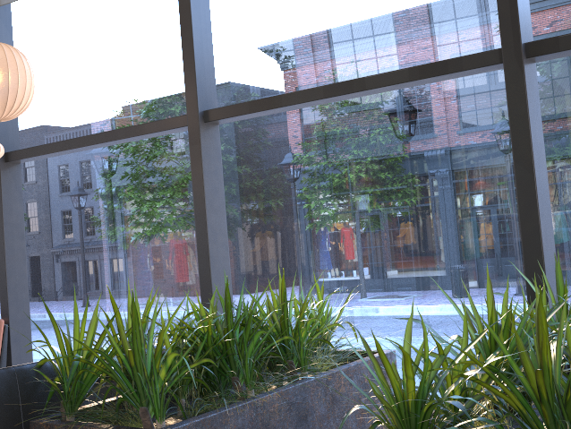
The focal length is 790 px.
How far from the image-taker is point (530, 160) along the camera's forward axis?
384 cm

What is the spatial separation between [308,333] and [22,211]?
3.40 meters

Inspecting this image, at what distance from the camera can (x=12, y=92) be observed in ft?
15.0

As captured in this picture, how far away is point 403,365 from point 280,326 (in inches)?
51.8

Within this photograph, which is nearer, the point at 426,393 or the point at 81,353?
the point at 426,393

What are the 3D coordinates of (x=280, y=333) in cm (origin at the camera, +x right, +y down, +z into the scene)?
(-2, 57, 381)

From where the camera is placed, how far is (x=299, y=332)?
372 cm

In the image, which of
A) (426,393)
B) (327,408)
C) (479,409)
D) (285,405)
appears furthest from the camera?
(327,408)

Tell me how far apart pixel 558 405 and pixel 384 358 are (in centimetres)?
48

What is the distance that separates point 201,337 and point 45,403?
71cm

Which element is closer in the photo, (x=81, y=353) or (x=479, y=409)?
(x=479, y=409)

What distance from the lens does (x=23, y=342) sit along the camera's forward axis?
6233 mm

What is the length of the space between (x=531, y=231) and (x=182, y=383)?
1816mm

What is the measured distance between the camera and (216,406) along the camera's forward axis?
3.24 metres

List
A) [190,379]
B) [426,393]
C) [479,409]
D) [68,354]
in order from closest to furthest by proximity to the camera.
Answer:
1. [426,393]
2. [479,409]
3. [68,354]
4. [190,379]

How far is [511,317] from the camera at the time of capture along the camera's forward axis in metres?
2.83

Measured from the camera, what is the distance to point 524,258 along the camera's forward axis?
152 inches

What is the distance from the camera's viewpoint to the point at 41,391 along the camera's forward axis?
11.0 ft

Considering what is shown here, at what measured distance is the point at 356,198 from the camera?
20.4 metres

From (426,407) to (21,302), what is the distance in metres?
4.70

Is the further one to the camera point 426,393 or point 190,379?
point 190,379

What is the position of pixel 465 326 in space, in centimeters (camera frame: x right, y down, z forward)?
(60, 37, 269)

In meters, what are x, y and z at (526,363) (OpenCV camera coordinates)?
(0.67, 0.41, 2.23)
